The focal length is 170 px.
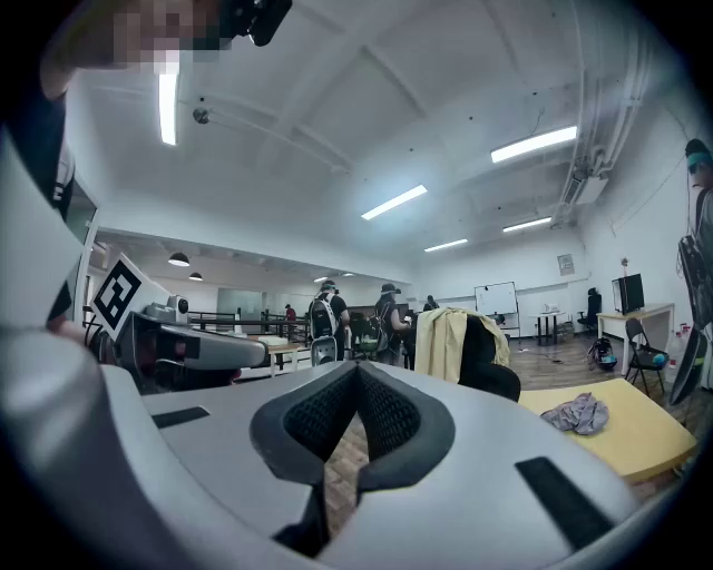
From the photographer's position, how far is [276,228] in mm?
3387

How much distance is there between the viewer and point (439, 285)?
5.672 m

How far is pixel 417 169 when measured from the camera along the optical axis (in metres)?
2.817

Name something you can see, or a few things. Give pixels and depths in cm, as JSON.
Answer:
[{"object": "garment", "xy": [442, 340], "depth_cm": 49.8}]

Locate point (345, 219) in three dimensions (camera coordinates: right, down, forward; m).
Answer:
(-0.315, -1.675, 4.470)

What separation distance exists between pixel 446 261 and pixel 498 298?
2.162 metres

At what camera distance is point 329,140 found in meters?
2.358

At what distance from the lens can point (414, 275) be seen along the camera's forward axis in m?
6.465

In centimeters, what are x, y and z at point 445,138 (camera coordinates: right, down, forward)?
(144.4, -234.7, 210.0)

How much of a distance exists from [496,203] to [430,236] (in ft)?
7.307

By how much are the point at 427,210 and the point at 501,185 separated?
1.854 metres

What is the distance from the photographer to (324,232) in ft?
13.890

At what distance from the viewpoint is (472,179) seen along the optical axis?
276.7 centimetres

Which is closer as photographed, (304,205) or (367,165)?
(367,165)

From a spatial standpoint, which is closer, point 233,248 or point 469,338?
point 469,338

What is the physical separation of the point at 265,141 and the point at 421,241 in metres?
5.071

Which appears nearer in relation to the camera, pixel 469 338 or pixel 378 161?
pixel 469 338

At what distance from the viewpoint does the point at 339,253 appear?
449.2 centimetres
